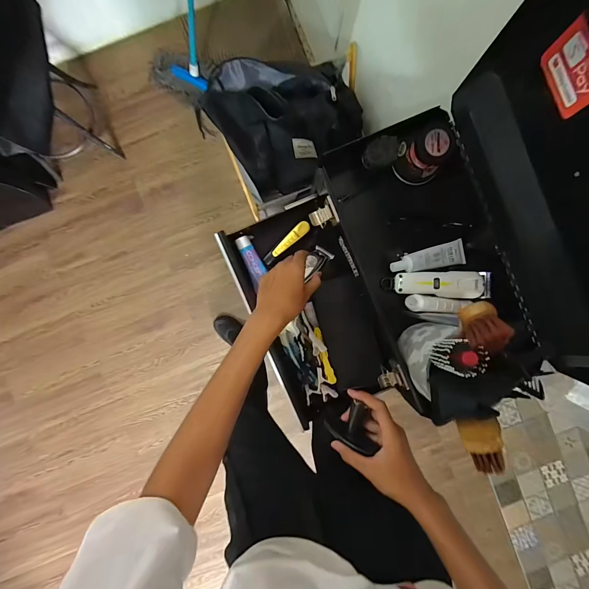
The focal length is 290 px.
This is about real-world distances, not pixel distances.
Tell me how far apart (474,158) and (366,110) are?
1.715 ft

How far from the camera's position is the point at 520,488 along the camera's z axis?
1463 mm

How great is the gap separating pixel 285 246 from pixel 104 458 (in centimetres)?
162.6

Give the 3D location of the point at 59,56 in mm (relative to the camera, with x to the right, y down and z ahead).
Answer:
(-1038, -1050, 1258)

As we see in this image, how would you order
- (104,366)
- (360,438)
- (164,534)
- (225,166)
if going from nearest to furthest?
(164,534), (360,438), (225,166), (104,366)

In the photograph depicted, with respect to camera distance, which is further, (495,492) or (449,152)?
(495,492)

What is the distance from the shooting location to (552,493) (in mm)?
1476

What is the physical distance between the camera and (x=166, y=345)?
4.612 ft

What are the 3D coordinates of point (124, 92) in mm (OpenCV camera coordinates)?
(-799, -949, 1344)

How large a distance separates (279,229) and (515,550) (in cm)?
208.1

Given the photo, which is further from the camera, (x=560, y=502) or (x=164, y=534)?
(x=560, y=502)

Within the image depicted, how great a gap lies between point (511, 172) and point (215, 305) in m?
1.285

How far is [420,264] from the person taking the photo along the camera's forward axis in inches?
18.86

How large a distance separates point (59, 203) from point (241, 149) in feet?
3.604

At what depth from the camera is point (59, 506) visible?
1.402 m

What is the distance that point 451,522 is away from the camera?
36.3cm

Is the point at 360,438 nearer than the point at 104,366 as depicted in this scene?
Yes

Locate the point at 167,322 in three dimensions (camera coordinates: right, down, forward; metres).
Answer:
(-0.629, 0.137, 1.413)

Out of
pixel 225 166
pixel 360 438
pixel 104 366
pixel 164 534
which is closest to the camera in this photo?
pixel 164 534

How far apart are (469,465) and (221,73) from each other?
1.856m

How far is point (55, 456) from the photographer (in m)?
1.434

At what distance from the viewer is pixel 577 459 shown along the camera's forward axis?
1463mm

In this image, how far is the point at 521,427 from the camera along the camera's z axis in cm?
141.9
